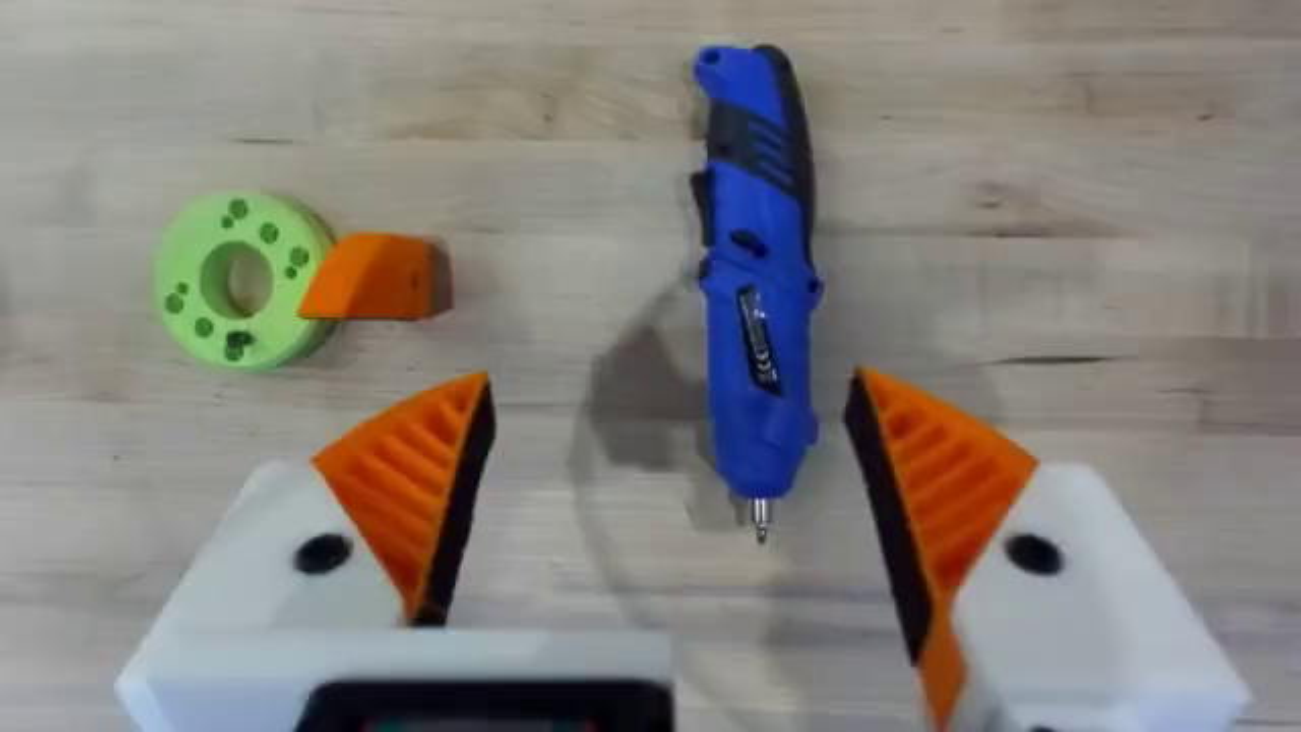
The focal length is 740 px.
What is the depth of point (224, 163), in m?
0.380
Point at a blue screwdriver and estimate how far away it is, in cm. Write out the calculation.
Pixel: (753, 186)
Edges: (742, 49), (777, 499)
Size in pixels = √((777 - 742)² + (499 - 49)²) = 451 px
Real size ≈ 19.9 cm
Depth = focal length · real size / size in pixels = 740 · 19.9 / 451 = 32.7 cm
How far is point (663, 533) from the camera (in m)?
0.373
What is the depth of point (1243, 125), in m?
0.344
